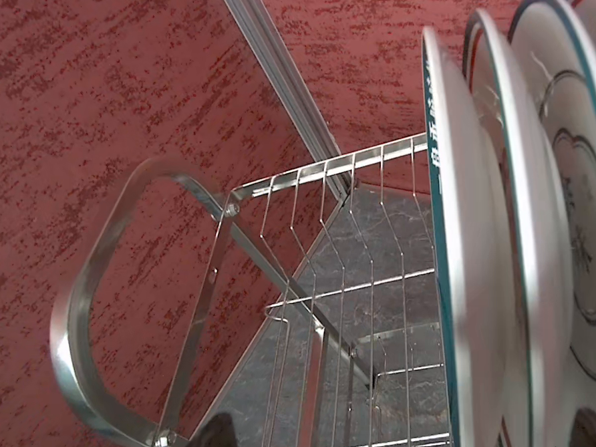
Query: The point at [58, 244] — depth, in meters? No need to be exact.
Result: 0.56 m
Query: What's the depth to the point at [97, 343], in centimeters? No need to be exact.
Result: 61 cm
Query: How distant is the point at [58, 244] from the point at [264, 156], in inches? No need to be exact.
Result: 12 in
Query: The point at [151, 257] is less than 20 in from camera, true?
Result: no
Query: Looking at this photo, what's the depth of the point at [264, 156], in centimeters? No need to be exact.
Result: 74 cm
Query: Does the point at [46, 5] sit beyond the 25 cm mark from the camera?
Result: yes
